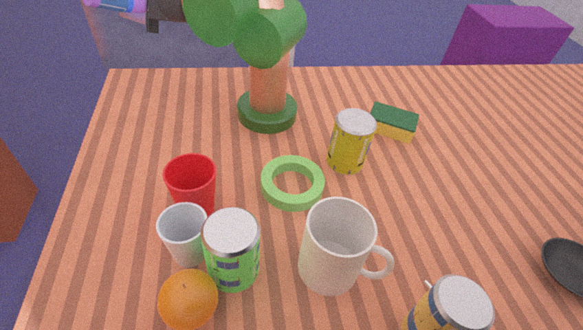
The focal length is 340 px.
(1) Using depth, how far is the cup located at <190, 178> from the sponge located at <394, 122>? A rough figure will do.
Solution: I get 436 mm.
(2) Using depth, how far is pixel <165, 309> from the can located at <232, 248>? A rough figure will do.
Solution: I get 106 mm.
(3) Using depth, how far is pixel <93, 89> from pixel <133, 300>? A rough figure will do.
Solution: I get 2012 mm.
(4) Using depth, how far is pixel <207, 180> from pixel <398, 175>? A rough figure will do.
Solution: I get 366 mm.
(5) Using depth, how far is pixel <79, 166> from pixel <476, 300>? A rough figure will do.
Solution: I get 650 mm.
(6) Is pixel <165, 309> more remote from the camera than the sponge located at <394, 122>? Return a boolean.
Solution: False
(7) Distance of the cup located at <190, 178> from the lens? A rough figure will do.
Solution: About 544 mm.
